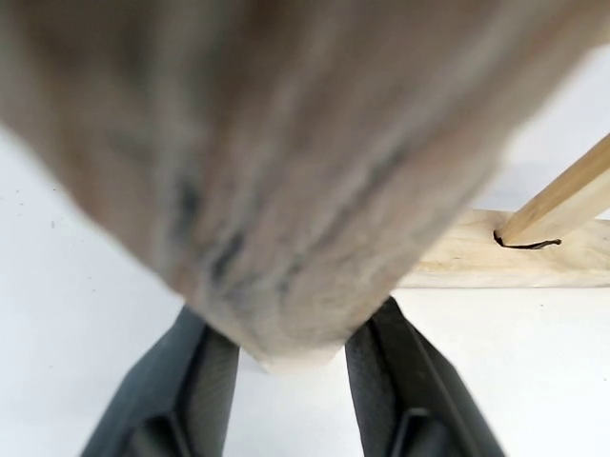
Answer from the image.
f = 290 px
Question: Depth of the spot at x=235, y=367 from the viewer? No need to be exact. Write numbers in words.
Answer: seventy-five millimetres

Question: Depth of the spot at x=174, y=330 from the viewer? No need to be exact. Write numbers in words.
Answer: sixty-eight millimetres

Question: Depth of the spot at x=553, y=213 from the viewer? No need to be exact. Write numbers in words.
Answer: one hundred thirty-seven millimetres

